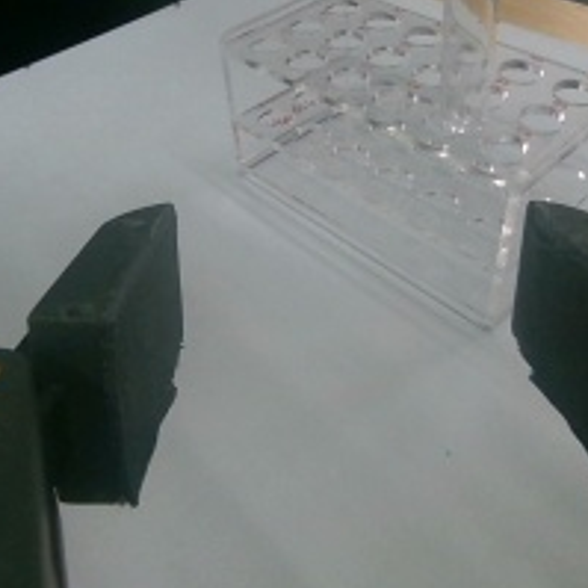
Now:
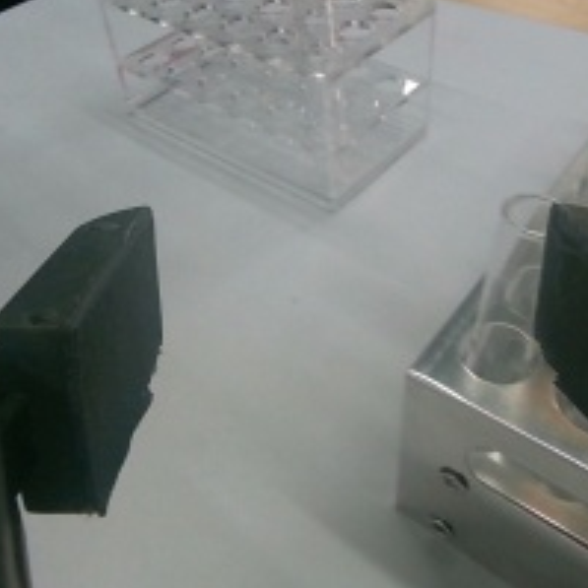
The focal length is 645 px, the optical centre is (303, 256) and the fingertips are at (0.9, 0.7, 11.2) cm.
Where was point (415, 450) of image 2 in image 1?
out of view
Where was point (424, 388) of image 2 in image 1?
out of view
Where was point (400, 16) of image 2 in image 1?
out of view
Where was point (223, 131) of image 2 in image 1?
[352, 209]
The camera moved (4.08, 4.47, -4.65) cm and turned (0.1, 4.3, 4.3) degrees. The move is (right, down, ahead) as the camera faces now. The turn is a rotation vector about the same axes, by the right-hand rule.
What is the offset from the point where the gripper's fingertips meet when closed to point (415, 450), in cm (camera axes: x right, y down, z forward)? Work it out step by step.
In image 1: out of view, so can't triangulate
Estimated depth ≈ 17.2 cm
Right of the camera = (x − centre x) × depth ÷ focal length = (415 − 303) × 17.2 ÷ 645 = 3.0 cm
Down from the camera = (y − centre y) × depth ÷ focal length = (450 − 256) × 17.2 ÷ 645 = 5.2 cm
From the fingertips = (right, down, depth) − fingertips = (3.0, 5.2, 17.2) − (0.9, 0.7, 11.2) = (2.1, 4.5, 6.0) cm
Between the fingers? no
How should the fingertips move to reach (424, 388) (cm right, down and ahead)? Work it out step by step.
In image 1: out of view, so can't triangulate
Estimated depth ≈ 15.2 cm
Right of the camera = (x − centre x) × depth ÷ focal length = (424 − 303) × 15.2 ÷ 645 = 2.9 cm
Down from the camera = (y − centre y) × depth ÷ focal length = (388 − 256) × 15.2 ÷ 645 = 3.1 cm
From the fingertips = (right, down, depth) − fingertips = (2.9, 3.1, 15.2) − (0.9, 0.7, 11.2) = (2.0, 2.4, 4.0) cm
Between the fingers? no
